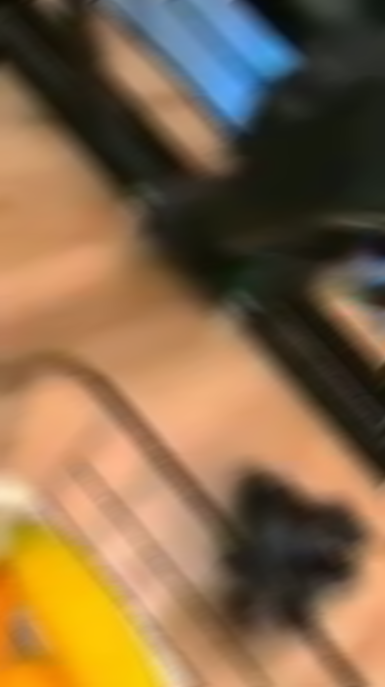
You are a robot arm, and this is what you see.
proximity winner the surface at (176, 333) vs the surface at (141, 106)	surface at (176, 333)
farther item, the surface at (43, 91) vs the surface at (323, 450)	surface at (43, 91)
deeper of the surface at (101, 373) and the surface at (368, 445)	surface at (368, 445)
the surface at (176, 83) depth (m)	0.831
